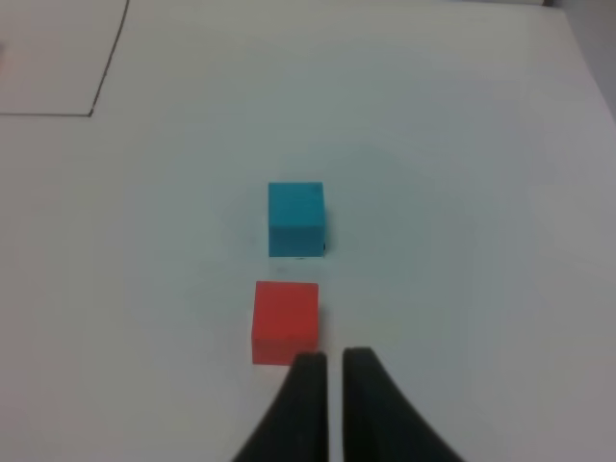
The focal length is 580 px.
The side offset from the fingertips to the red cube @ (x=286, y=320) works out to 0.6 in left.
Laterally, the blue cube @ (x=296, y=218) lies away from the gripper tips by 0.4 in left.
For the fingertips to be even with the red cube @ (x=286, y=320), the arm must advance 8.5 in.
Along where the gripper points, the separation between its tips and the blue cube @ (x=296, y=218) is 11.3 in.
